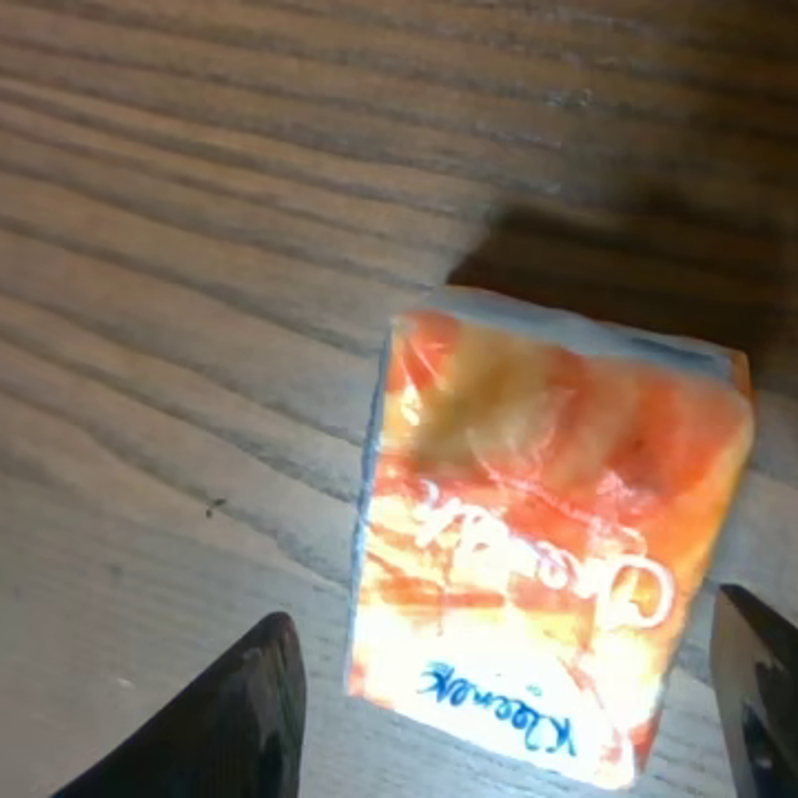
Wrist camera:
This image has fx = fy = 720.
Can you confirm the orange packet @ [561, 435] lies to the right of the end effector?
yes
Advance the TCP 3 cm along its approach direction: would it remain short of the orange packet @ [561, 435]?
no
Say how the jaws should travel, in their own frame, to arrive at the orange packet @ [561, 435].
right 1.1 cm, up 2.6 cm and forward 1.5 cm
